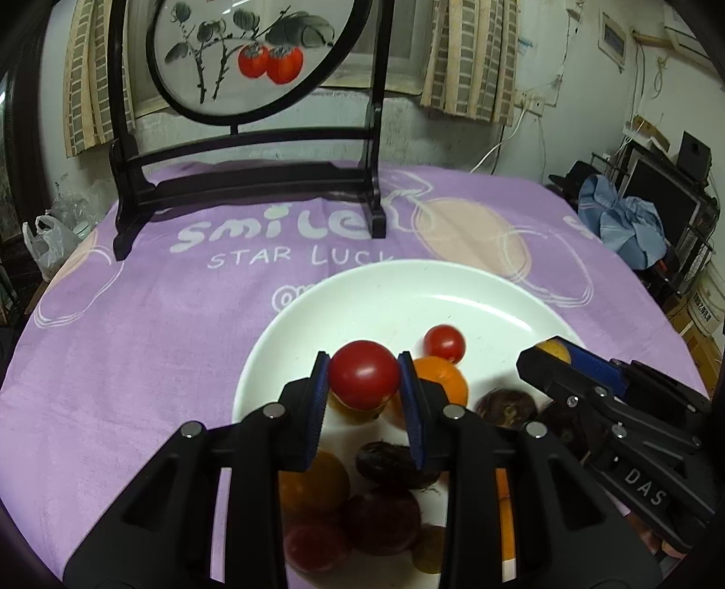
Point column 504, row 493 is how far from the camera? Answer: 3.7 inches
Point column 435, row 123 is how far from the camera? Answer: 33.0 inches
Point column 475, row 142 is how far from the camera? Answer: 35.2 inches
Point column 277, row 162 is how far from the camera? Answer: 12.4 inches
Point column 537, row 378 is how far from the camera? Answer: 4.2 inches
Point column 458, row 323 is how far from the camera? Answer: 8.5 inches
